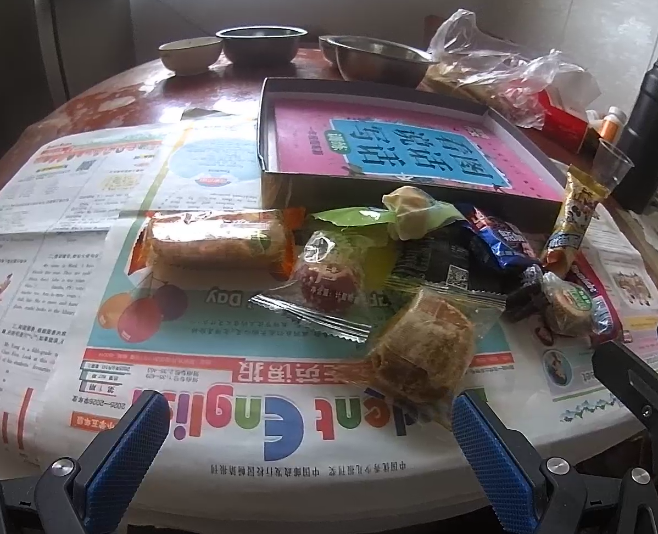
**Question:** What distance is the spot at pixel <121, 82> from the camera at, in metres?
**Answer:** 0.471 m

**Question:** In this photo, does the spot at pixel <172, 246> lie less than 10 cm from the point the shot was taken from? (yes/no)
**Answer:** No

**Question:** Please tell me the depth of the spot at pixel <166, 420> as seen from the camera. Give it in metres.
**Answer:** 0.100 m

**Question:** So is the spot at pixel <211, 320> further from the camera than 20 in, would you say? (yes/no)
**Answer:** No

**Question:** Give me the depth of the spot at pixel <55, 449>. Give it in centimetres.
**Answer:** 10.5 cm

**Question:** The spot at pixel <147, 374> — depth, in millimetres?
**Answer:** 142 mm

